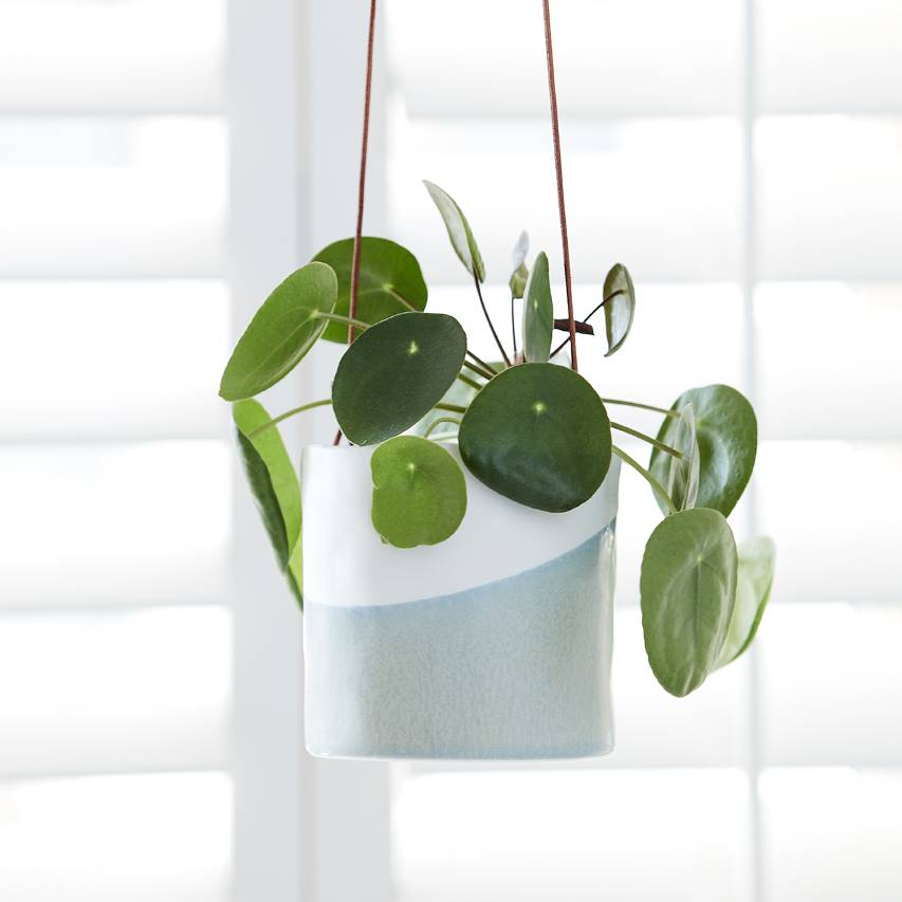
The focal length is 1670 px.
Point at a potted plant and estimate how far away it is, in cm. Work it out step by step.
Position in the image: (482, 513)
Opposite edges: (275, 289), (677, 695)
Apparent span = √((677 − 275)² + (695 − 289)²) = 571 px
True span ≈ 23.0 cm
Distance from the camera = focal length × true span ÷ apparent span = 1670 × 23.0 ÷ 571 = 67.3 cm
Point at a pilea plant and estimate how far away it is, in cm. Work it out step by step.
Position in the image: (503, 431)
Opposite edges: (258, 313), (770, 563)
Apparent span = √((770 − 258)² + (563 − 313)²) = 570 px
True span ≈ 22.9 cm
Distance from the camera = focal length × true span ÷ apparent span = 1670 × 22.9 ÷ 570 = 67.1 cm
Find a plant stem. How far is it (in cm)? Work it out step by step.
Position in the image: (490, 320)
Opposite edges: (473, 275), (508, 365)
Apparent span = √((508 − 473)² + (365 − 275)²) = 97 px
True span ≈ 4.2 cm
Distance from the camera = focal length × true span ÷ apparent span = 1670 × 4.2 ÷ 97 = 72.3 cm
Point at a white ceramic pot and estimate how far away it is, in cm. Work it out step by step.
Position in the image: (454, 627)
Opposite edges: (305, 592), (609, 659)
Apparent span = √((609 − 305)² + (659 − 592)²) = 311 px
True span ≈ 12.6 cm
Distance from the camera = focal length × true span ÷ apparent span = 1670 × 12.6 ÷ 311 = 67.7 cm
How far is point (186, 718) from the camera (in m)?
0.93
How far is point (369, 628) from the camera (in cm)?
67.4
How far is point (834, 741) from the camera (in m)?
0.95
